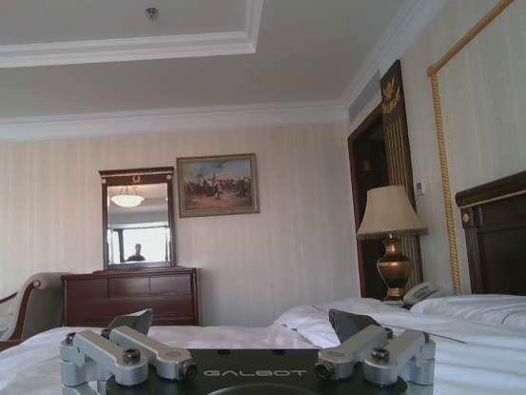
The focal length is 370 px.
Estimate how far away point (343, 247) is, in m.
3.615
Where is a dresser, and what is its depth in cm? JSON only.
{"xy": [96, 297], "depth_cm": 310.8}
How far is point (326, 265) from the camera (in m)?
3.600
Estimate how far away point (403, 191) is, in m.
2.356
